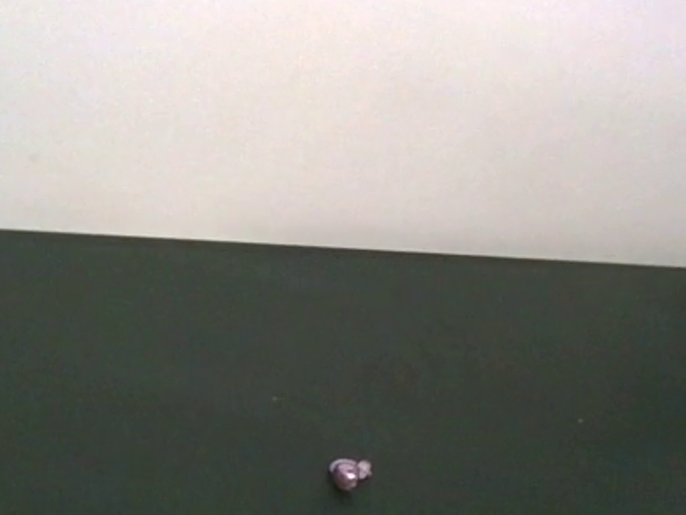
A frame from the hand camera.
Query: From the viewpoint of this shot, is the surface at (316,318) under 300 millimetres away? Write 1 for yes and 0 for no.
Result: 0
Query: From the viewpoint of this shot, is the surface at (477,280) under 510 millimetres away? Write 1 for yes and 0 for no.
Result: 0
Query: From the viewpoint of this shot, is the surface at (252,473) under 200 millimetres away? Write 1 for yes and 0 for no.
Result: 0
Query: From the viewpoint of this shot, is the surface at (390,507) under 1100 millimetres away? Write 1 for yes and 0 for no.
Result: 1
Query: From the viewpoint of this shot, is the surface at (608,283) under 400 millimetres away? Write 1 for yes and 0 for no.
Result: 0
Query: From the viewpoint of this shot, is the surface at (592,187) under 1600 millimetres away? Write 1 for yes and 0 for no.
Result: 1
Query: Is the surface at (323,409) less than 300 millimetres away from where the picture was taken? Write 1 for yes and 0 for no.
Result: 0
